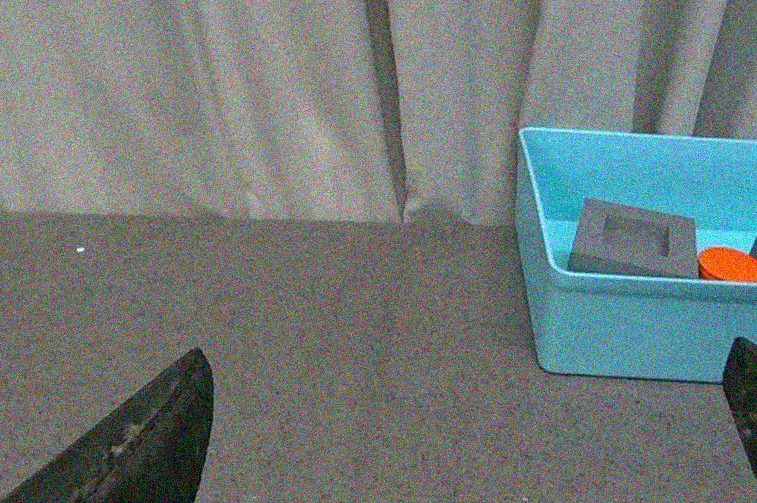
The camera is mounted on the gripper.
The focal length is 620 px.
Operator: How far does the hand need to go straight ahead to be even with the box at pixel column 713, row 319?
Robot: 259mm
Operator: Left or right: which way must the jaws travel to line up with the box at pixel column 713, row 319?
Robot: right
